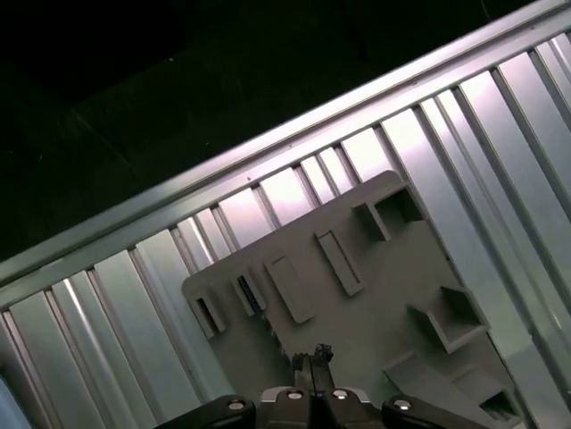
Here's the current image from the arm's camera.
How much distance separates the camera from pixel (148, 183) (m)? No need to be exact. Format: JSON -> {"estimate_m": 1.08}
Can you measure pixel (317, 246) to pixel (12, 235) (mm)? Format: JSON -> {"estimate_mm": 1164}
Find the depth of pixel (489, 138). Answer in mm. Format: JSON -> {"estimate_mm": 308}
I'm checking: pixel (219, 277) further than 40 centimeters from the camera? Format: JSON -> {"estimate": false}
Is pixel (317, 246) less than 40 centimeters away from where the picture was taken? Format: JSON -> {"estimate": true}
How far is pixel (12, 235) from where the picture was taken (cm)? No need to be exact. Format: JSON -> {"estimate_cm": 107}
